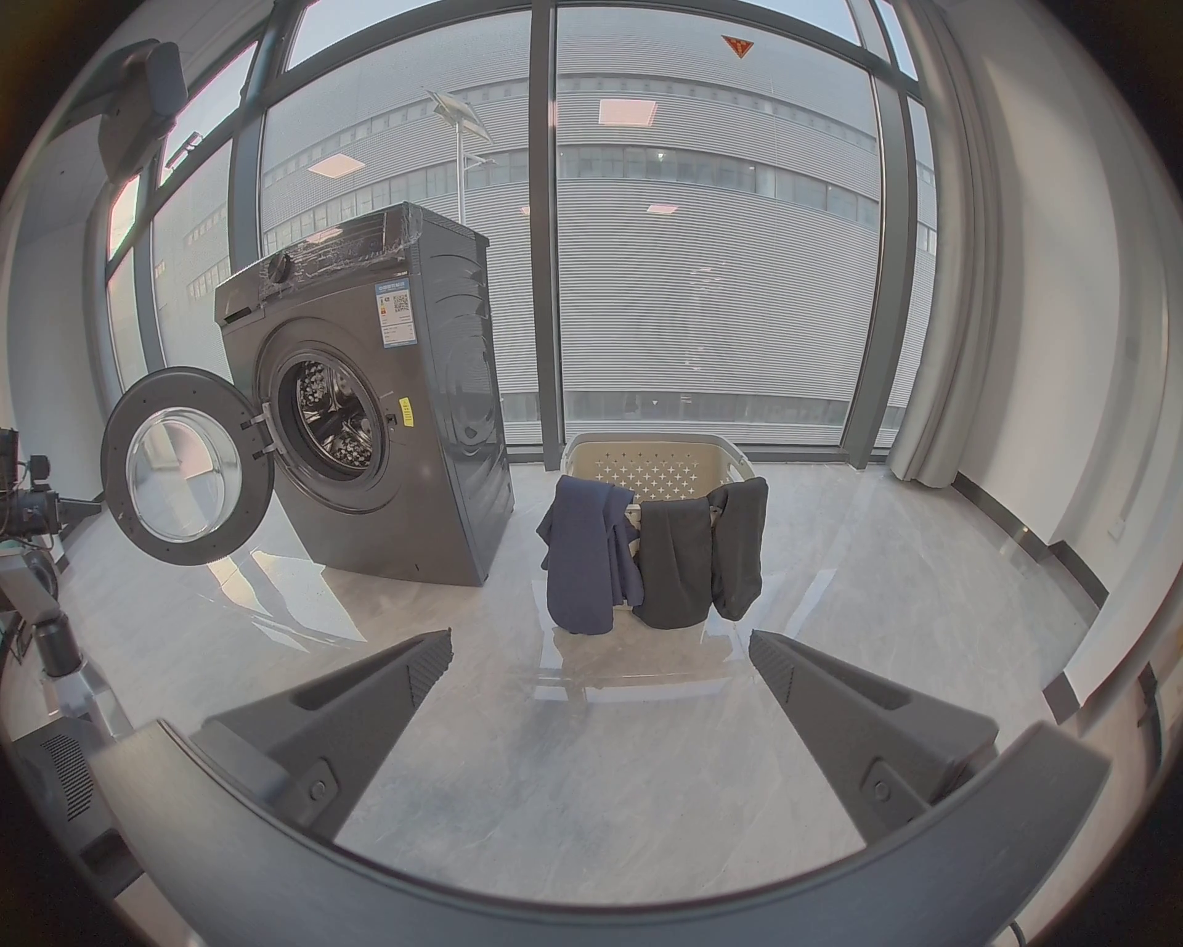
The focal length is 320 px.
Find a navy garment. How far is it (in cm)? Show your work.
Location: (593, 573)
Opposite edges: (544, 558), (628, 550)
Apparent size = sqrt((628 - 544)^2 + (558 - 550)^2) = 84 px
True size ≈ 16.2 cm
Depth = focal length * true size / apparent size = 320 * 16.2 / 84 = 61.7 cm
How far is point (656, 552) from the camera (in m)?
0.56
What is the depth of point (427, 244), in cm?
44.5
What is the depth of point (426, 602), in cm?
73.2
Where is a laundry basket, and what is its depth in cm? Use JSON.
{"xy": [650, 465], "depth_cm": 79.3}
